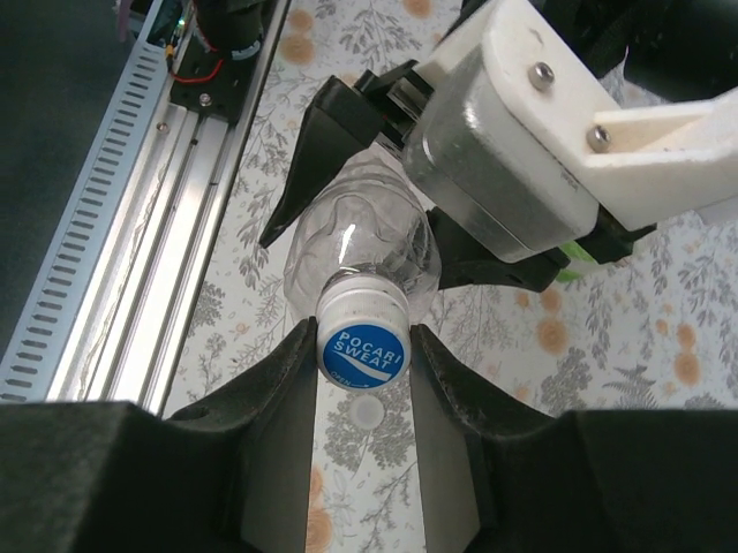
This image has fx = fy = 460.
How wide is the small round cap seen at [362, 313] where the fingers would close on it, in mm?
To grasp the small round cap seen at [362, 313], the gripper must open about 27 mm.

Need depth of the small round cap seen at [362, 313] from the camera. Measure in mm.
The camera's distance to the small round cap seen at [362, 313] comes out to 131 mm.

